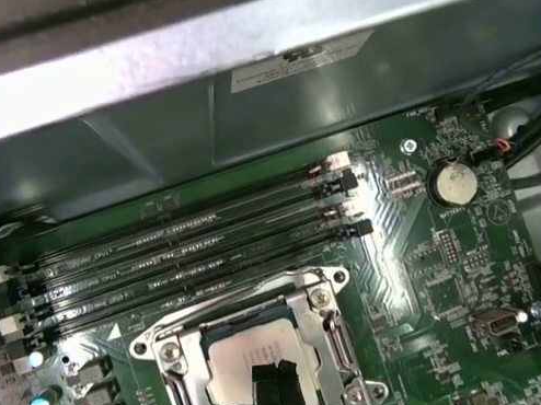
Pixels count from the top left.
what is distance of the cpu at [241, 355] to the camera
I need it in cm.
Approximately 18.4 centimeters.
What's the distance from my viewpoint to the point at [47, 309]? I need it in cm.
Approximately 17.8 centimeters.
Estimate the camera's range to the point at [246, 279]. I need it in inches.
Approximately 7.6 inches.
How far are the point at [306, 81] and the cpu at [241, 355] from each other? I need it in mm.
Approximately 123 millimeters.
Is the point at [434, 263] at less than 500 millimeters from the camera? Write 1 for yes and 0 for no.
1
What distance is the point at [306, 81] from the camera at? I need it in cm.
Approximately 10.9 centimeters.
